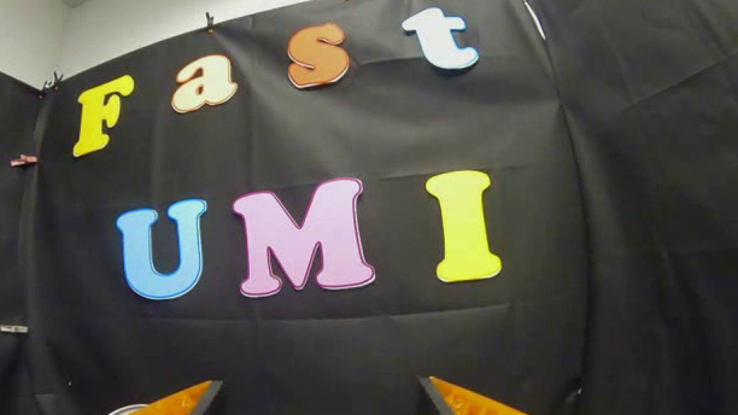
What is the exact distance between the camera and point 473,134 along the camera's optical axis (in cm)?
95.5

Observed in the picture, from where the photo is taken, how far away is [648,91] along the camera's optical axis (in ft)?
2.164

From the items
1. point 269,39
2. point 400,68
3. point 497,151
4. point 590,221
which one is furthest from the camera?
point 269,39

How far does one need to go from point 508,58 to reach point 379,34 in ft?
1.280

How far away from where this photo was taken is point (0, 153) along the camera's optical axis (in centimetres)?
101.4

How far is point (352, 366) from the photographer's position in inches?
32.84

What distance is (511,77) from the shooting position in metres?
0.994

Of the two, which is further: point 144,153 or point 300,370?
point 144,153

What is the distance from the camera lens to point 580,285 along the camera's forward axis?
2.688 feet

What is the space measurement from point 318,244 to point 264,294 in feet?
0.631

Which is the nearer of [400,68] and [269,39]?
[400,68]

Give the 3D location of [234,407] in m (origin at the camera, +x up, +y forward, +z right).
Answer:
(-0.583, 0.843, -0.331)

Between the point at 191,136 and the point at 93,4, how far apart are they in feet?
7.522

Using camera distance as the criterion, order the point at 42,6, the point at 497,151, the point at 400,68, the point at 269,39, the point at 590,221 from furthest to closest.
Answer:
1. the point at 42,6
2. the point at 269,39
3. the point at 400,68
4. the point at 497,151
5. the point at 590,221

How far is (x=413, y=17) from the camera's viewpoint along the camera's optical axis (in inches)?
43.30

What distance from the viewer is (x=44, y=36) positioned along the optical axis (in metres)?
1.821

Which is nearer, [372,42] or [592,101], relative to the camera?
[592,101]

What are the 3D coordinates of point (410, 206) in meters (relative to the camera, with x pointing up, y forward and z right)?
(0.002, 0.917, 0.097)

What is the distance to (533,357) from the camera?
79.3 cm

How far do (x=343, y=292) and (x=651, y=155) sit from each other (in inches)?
30.50

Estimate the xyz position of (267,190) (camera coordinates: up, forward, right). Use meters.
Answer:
(0.052, 0.975, -0.256)

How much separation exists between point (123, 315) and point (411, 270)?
820 millimetres

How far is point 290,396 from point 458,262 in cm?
54.1
